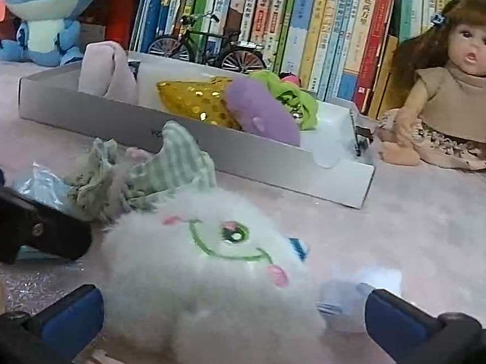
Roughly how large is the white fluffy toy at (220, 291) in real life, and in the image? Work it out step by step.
Actual size ~ 9.4 cm
Opposite edges: (111, 226), (317, 349)
Size in pixels = sqrt((317 - 111)**2 + (349 - 226)**2) = 240 px
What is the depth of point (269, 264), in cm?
14.7
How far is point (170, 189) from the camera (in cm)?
19.3
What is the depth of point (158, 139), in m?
0.310
